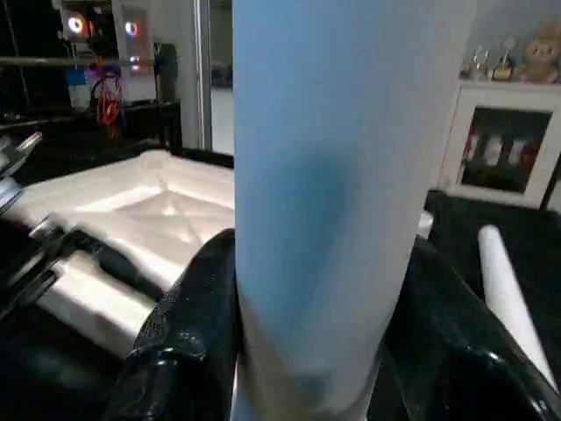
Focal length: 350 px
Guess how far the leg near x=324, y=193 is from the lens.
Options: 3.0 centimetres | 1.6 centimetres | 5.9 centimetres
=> 5.9 centimetres
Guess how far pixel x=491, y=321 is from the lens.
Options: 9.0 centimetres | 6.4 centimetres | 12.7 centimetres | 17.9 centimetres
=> 6.4 centimetres
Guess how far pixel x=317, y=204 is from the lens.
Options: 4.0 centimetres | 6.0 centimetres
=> 6.0 centimetres
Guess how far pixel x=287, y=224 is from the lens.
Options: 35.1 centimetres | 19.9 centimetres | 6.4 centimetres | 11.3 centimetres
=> 6.4 centimetres
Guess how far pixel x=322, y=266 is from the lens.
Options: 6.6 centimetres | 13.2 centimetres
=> 6.6 centimetres
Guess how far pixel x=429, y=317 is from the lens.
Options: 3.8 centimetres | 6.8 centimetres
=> 6.8 centimetres
